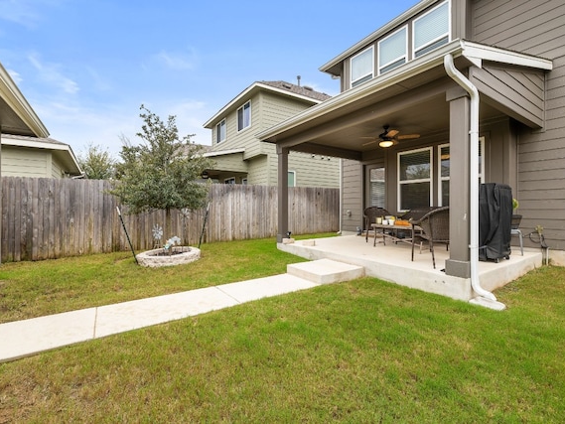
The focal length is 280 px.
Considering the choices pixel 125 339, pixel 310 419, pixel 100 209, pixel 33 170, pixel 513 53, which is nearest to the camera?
pixel 310 419

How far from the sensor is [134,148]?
5668 millimetres

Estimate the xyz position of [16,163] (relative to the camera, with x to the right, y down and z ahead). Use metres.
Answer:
(-8.02, -1.47, 8.76)

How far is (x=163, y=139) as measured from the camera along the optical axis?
5.72 metres

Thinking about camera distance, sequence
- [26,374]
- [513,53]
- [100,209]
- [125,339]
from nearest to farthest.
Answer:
[26,374] < [125,339] < [513,53] < [100,209]

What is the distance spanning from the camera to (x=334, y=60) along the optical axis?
8250mm

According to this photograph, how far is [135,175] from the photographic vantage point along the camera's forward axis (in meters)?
5.46

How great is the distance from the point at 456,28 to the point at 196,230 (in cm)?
763

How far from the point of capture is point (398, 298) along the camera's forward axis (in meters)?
3.34

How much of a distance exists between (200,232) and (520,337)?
22.9 feet

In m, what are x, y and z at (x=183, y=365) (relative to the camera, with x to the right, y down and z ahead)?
(-0.71, 1.10, 2.03)

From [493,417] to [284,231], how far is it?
544cm

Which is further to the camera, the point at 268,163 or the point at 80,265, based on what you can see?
the point at 268,163

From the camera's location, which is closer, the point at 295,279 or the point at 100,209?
the point at 295,279

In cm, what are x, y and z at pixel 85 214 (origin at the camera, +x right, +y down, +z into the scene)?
(-437, 6, 640)

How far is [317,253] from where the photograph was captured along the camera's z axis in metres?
5.51

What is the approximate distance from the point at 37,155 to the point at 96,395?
10080mm

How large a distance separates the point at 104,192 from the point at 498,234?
7.38m

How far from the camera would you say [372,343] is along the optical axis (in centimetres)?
230

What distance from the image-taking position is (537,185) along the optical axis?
15.6 feet

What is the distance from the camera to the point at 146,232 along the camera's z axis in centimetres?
705

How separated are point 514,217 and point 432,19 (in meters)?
4.63
